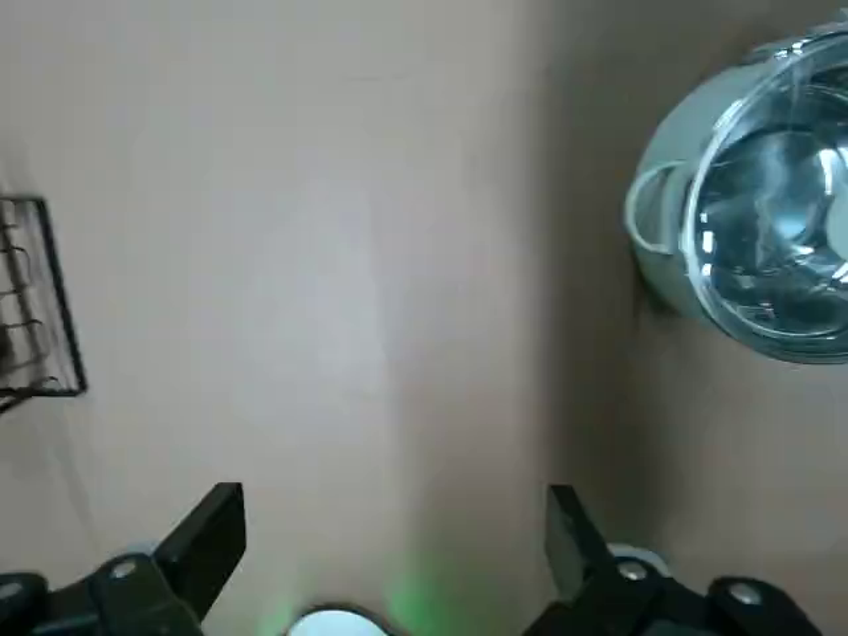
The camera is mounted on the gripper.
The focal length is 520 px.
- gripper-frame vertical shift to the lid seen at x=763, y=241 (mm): 86 up
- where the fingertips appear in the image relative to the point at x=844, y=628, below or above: above
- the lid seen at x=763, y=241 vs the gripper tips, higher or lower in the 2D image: higher
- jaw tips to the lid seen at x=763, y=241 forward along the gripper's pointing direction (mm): 314
